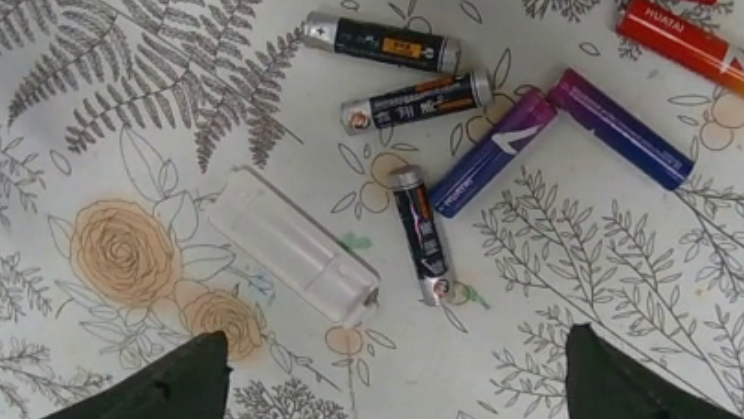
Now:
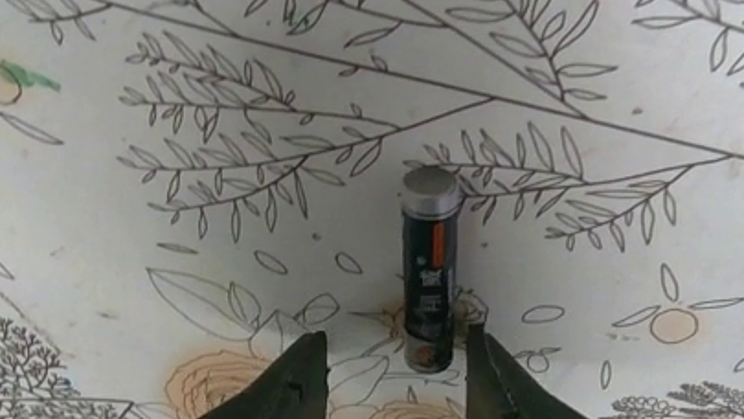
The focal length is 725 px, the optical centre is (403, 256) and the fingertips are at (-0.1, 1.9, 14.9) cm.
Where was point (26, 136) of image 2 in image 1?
[448, 321]
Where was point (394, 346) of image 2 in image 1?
out of view
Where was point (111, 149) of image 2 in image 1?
[491, 346]
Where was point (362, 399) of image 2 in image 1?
out of view
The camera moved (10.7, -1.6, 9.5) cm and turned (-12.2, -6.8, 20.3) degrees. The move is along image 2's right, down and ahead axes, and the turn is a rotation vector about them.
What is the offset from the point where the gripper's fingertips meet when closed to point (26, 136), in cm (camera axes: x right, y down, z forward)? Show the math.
Same point in image 1: (448, 321)
Lens distortion: small
Corrected for the turn = (448, 321) rotated by (12.2, 6.8, -20.3) degrees = (527, 133)
Disparity in x = 527 - 26 = 501 px
Pixels from centre = 527 - 403 = 124 px
Depth = (focal length * move right - pixels from centre * move ahead) / disparity = (725 * 10.7 - 124 * 9.5) / 501 = (7757.5 - 1178) / 501 = 6579.5 / 501 = 13.1 cm
Right of the camera = (x - centre x) * depth / focal length = (26 - 403) * 13.1 / 725 = -6.8 cm
Down from the camera = (y - centre y) * depth / focal length = (136 - 256) * 13.1 / 725 = -2.2 cm
Offset = (right, down, depth) - fingertips = (-6.8, -2.2, 13.1) - (-0.1, 1.9, 14.9) = (-6.7, -4.1, -1.8) cm
Would the fingertips close on that exact spot? no
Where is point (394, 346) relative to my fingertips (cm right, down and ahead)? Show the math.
Same point in image 1: out of view, so can't triangulate
Estimated depth ~ 15.4 cm
Right of the camera = (x - centre x) * depth / focal length = (394 - 403) * 15.4 / 725 = -0.2 cm
Down from the camera = (y - centre y) * depth / focal length = (346 - 256) * 15.4 / 725 = 1.9 cm
Offset = (right, down, depth) - fingertips = (-0.2, 1.9, 15.4) - (-0.1, 1.9, 14.9) = (-0.1, 0.0, 0.5) cm
Would the fingertips close on that exact spot? yes
